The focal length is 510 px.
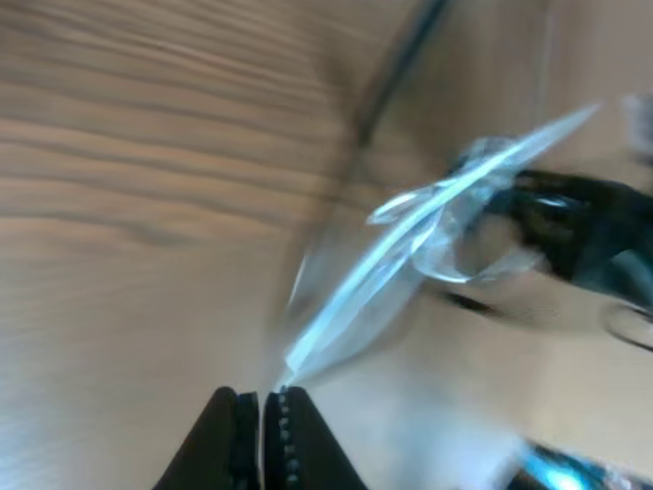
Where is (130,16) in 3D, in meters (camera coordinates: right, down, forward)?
(-0.083, -0.097, 0.205)

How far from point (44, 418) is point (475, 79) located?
1.585ft

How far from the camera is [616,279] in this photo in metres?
0.316

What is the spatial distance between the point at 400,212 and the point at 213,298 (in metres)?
0.211

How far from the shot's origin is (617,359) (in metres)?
0.892

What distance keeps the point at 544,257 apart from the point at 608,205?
48 millimetres

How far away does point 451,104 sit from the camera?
488 millimetres

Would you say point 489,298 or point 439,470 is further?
point 489,298

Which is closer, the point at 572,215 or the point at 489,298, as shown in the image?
the point at 572,215

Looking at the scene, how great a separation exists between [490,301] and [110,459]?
0.541m

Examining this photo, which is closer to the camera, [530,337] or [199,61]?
[199,61]

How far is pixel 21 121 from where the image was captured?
0.174 metres

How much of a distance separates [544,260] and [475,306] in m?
0.295

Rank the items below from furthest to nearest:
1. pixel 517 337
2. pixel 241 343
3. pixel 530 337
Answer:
pixel 530 337 → pixel 517 337 → pixel 241 343

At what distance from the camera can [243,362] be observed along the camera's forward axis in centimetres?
29.7

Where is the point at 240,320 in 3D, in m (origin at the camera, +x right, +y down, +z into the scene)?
(-0.050, 0.043, 0.290)

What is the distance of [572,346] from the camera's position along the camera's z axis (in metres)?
0.928

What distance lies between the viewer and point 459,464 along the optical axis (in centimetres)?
67.0

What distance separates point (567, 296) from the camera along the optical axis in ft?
3.025

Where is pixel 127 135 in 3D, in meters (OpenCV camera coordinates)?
(-0.087, -0.048, 0.212)

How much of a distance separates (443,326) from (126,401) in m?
0.388

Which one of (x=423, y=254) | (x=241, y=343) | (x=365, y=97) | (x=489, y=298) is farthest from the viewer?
(x=489, y=298)

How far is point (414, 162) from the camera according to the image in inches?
17.37
